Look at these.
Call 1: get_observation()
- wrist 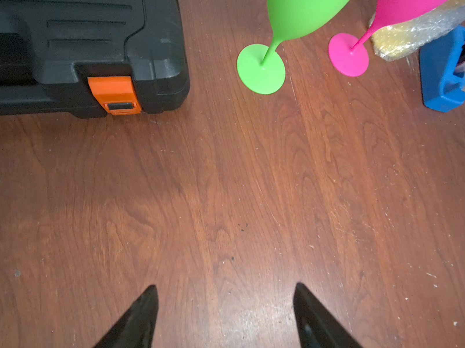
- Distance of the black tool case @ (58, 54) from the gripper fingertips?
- 0.208 metres
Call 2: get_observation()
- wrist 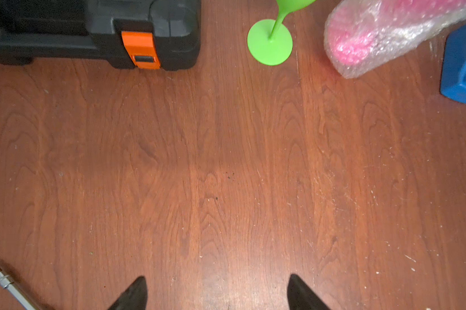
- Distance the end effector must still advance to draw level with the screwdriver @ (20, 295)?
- 0.079 metres
